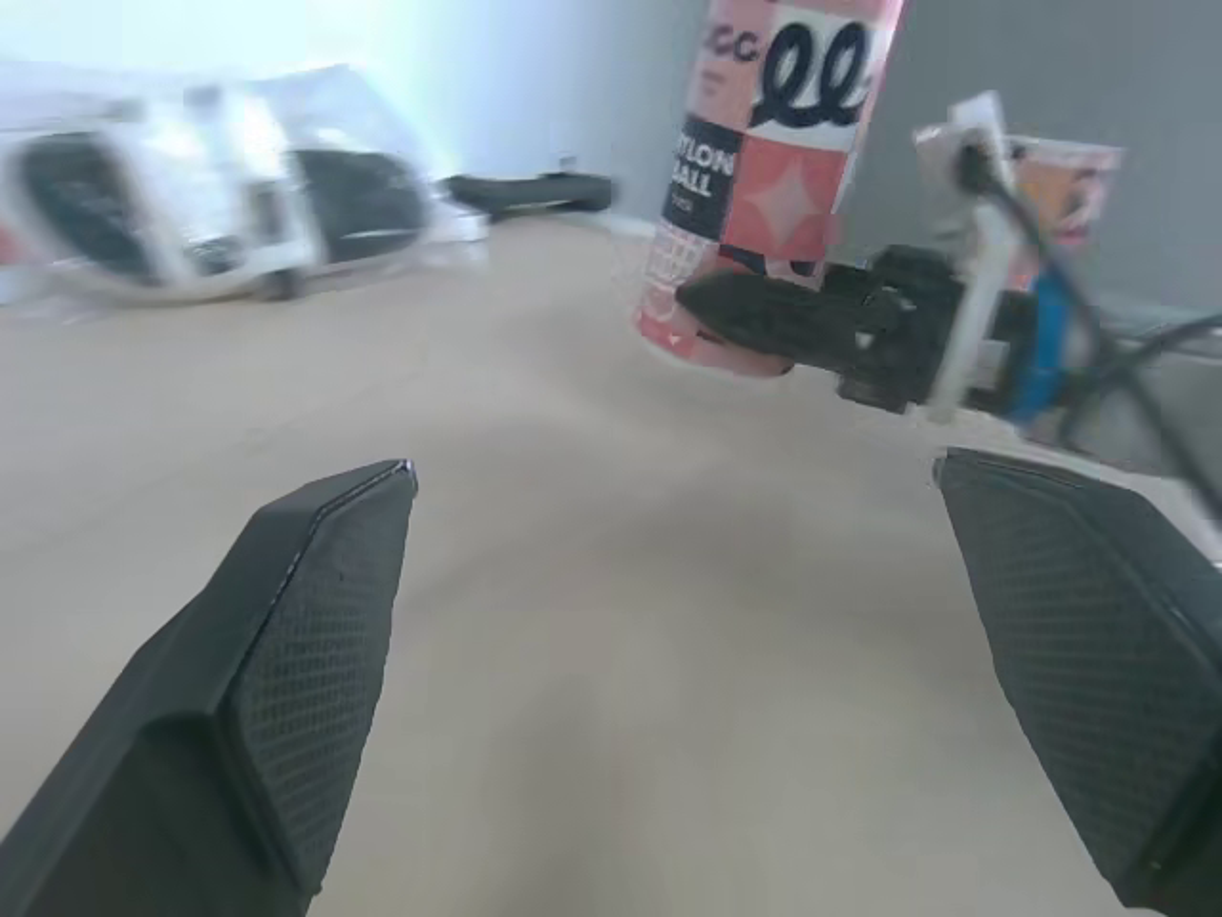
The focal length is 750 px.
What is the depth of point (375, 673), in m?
0.085
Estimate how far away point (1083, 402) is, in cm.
27.1
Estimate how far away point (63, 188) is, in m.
0.413
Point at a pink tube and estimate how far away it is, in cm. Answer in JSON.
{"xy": [787, 81], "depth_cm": 28.1}
